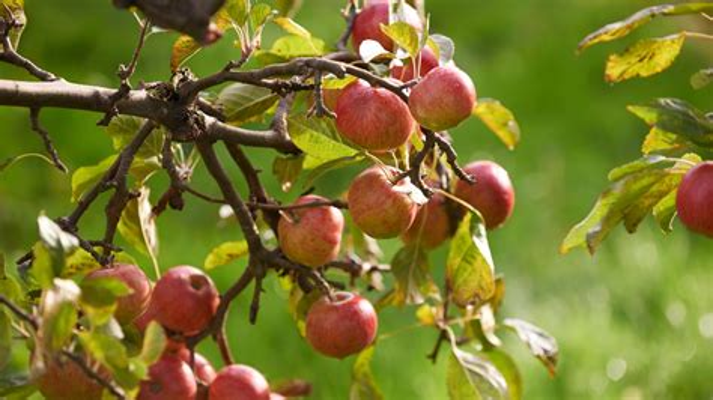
distance from camera to the point at (319, 254) in feet? Format: JSON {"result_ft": 6}
How far off is the green leaf near (609, 209) from whoever took this picture in feet? Format: JSON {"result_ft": 6}
Does the point at (420, 257) lie beyond 4 feet of the camera? Format: JSON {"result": true}
Where along the depth axis is the point at (185, 127), counting from the camera in feet? Format: JSON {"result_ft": 5}
How far back from the lens is the ripe red apple near (373, 118) in feet? Format: JSON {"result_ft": 5}
Are the camera and the twig near (122, 185) separated by more than 10 feet? Format: JSON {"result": false}
